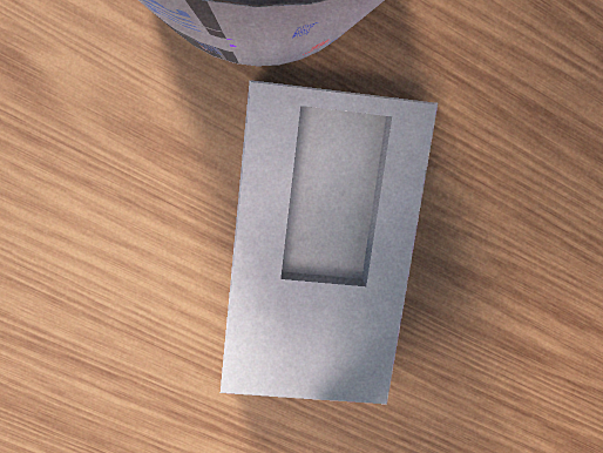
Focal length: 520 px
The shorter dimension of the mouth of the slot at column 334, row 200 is 2.6 cm.
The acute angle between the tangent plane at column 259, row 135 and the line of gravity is 90°.
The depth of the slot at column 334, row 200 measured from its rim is 0.7 cm.
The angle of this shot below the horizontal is 76°.
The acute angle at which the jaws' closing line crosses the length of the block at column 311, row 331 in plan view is 86°.
